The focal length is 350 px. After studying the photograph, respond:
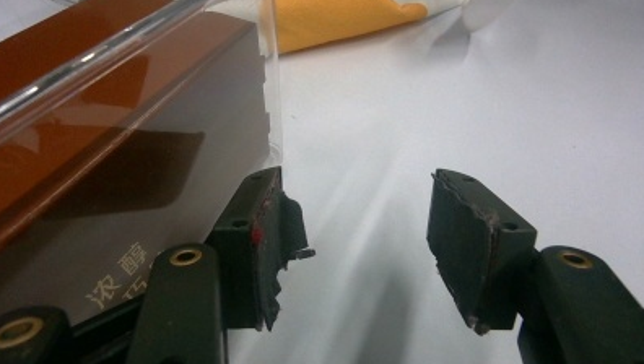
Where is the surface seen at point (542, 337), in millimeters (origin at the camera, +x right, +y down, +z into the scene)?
(39, 27, 61)

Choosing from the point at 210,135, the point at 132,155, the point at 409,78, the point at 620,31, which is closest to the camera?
the point at 132,155

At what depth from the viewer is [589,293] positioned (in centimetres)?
5.6

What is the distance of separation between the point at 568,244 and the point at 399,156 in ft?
0.230

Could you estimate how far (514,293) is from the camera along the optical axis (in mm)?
70

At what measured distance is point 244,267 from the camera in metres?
0.067

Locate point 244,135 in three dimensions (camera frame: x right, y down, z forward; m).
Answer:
(-0.024, -0.015, 0.112)

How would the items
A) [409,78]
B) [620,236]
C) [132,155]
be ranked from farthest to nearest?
[409,78] > [620,236] > [132,155]

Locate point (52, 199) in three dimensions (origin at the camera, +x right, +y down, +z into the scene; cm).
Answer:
(-4.6, 0.3, 6.1)

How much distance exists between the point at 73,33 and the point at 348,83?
0.387 ft

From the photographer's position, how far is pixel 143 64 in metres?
0.080

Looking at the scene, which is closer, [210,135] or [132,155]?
[132,155]

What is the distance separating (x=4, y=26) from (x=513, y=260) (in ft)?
0.878

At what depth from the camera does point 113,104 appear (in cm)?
7.2

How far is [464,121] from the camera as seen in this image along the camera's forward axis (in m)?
0.166

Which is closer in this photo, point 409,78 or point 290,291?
point 290,291

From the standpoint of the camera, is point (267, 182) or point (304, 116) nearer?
point (267, 182)

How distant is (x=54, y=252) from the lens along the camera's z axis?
2.52 inches

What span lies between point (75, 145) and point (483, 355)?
11.7 centimetres

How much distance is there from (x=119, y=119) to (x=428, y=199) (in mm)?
106

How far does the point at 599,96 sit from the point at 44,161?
0.763 feet

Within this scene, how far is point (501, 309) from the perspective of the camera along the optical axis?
72 mm

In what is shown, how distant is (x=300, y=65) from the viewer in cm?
18.5
